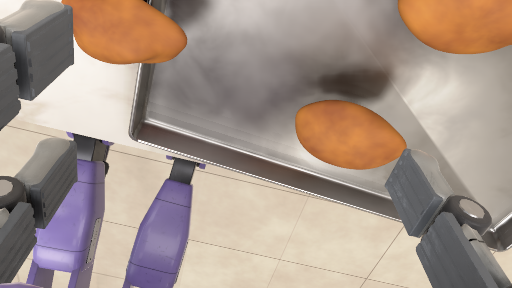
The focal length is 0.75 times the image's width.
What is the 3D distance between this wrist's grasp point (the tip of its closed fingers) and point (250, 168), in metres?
0.266

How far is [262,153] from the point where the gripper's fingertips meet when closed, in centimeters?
27.8

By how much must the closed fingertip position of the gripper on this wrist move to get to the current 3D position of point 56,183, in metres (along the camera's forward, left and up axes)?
(-0.012, 0.068, -0.017)

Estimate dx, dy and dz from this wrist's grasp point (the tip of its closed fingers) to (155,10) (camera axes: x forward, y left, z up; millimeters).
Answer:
(138, 71, 98)

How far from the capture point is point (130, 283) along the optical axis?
77.3 cm

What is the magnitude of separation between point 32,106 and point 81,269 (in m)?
0.462

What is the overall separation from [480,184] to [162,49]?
0.367 meters

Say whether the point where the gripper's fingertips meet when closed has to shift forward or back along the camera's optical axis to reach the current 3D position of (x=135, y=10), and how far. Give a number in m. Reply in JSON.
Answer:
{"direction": "forward", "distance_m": 0.135}

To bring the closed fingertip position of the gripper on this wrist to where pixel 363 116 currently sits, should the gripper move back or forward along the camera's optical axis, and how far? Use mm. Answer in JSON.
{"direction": "forward", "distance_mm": 164}

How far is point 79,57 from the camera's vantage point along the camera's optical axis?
39.1 cm

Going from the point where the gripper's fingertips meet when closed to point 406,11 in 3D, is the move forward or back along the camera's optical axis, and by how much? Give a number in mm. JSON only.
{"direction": "forward", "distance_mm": 115}

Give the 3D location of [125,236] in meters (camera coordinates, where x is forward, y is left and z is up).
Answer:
(1.768, 0.596, -0.423)

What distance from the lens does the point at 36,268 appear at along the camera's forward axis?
2.494ft

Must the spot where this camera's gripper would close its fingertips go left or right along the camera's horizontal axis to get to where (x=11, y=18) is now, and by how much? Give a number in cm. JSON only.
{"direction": "left", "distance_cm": 6.2}

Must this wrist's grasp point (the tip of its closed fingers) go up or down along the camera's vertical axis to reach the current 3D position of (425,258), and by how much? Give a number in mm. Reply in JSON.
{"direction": "down", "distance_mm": 42}

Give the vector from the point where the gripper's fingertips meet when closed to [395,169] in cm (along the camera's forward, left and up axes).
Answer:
(0.6, -6.2, -1.3)

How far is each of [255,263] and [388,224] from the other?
63.2 centimetres

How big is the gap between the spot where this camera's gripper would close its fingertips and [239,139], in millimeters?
268

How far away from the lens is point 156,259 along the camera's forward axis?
2.511 ft

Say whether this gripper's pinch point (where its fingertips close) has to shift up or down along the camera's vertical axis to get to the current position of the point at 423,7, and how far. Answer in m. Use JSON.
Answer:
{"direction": "up", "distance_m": 0.090}
